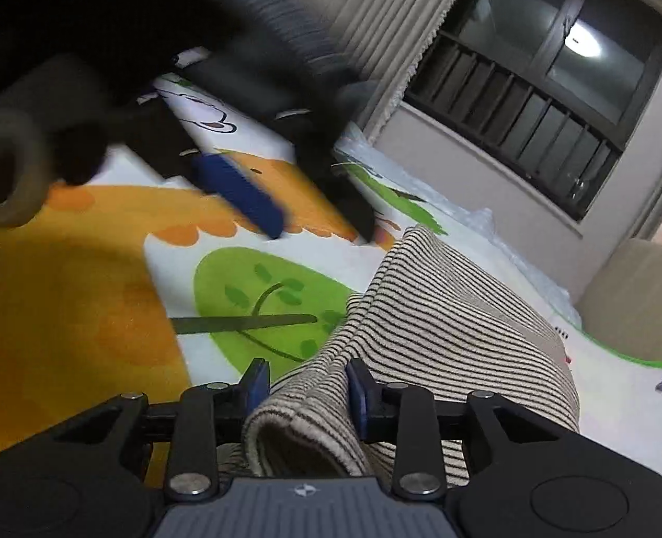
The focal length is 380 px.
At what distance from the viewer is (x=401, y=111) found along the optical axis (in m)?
2.191

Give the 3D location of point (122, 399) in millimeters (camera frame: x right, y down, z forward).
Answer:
(-51, 32, 82)

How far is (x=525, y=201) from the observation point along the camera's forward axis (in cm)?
195.3

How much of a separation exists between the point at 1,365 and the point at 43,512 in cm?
11.3

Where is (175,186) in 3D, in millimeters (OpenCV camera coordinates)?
(-130, -70, 305)

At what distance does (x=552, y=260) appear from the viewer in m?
1.908

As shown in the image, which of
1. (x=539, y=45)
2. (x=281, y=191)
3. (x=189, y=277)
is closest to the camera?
(x=189, y=277)

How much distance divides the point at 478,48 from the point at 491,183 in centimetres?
86.8

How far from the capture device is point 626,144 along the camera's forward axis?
1.610 m

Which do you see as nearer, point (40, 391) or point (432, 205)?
point (40, 391)

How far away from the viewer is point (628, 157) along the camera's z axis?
1599 millimetres

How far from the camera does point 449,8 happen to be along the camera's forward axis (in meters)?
1.843

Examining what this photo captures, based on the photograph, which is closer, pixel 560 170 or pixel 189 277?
pixel 189 277

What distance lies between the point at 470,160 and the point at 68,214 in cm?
218.0

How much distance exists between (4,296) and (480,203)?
221.6 centimetres

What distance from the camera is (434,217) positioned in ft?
2.570

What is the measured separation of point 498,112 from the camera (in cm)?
203.1
